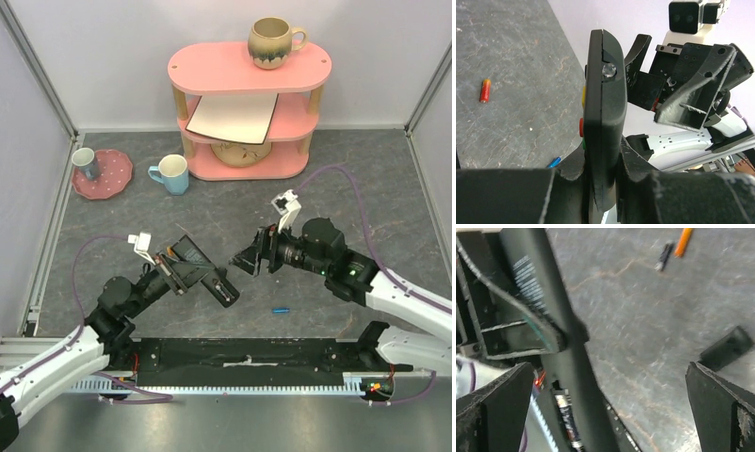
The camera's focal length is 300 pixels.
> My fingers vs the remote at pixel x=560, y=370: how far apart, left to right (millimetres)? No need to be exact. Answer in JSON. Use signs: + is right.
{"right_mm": -32}
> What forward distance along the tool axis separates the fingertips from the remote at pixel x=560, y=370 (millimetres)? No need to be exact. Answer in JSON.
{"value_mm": 27}
